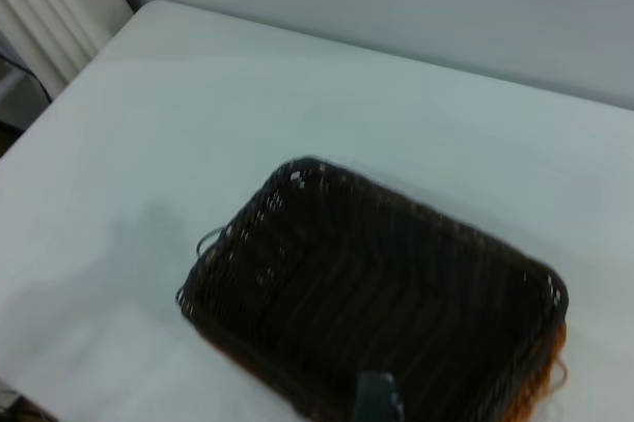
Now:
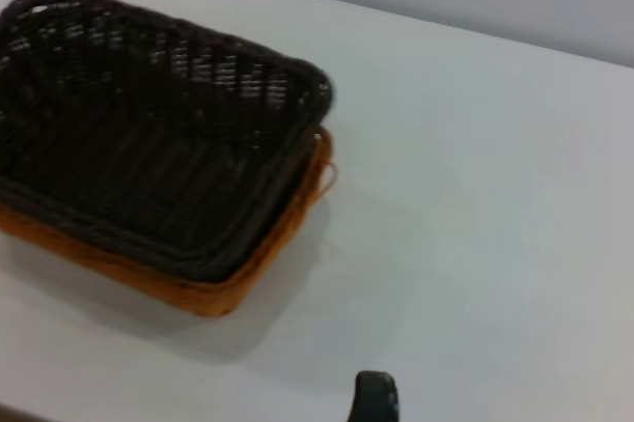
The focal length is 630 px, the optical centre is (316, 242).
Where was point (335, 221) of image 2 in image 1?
[561, 408]
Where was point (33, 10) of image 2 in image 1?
[291, 177]
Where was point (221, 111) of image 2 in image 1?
[451, 280]
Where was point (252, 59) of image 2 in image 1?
[484, 251]
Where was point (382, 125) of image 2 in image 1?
[627, 296]
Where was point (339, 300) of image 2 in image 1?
out of view
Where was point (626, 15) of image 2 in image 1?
out of view
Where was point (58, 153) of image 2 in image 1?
[305, 300]
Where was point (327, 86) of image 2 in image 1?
[561, 293]
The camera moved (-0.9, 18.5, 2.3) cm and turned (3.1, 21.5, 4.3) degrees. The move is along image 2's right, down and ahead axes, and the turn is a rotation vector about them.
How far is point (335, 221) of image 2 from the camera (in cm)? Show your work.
In image 1: (561, 408)
Lens distortion: small
Corrected for the turn = (561, 408) rotated by (-3.1, -21.5, -4.3) degrees = (327, 423)
Disparity in y = 423 - 221 = 202 px
Pixels from centre = 423 - 242 = 181 px
Depth = (focal length * move down - pixels from centre * move ahead) / disparity = (630 * 18.5 - 181 * 2.3) / 202 = (11655 - 416.3) / 202 = 11238.7 / 202 = 55.6 cm
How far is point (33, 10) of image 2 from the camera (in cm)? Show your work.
In image 1: (291, 177)
Lens distortion: small
Corrected for the turn = (291, 177) rotated by (-3.1, -21.5, -4.3) degrees = (35, 219)
Disparity in y = 219 - 10 = 209 px
Pixels from centre = 219 - 242 = -23 px
Depth = (focal length * move down - pixels from centre * move ahead) / disparity = (630 * 18.5 - (-23) * 2.3) / 209 = (11655 - (-52.9)) / 209 = 11707.9 / 209 = 56.0 cm
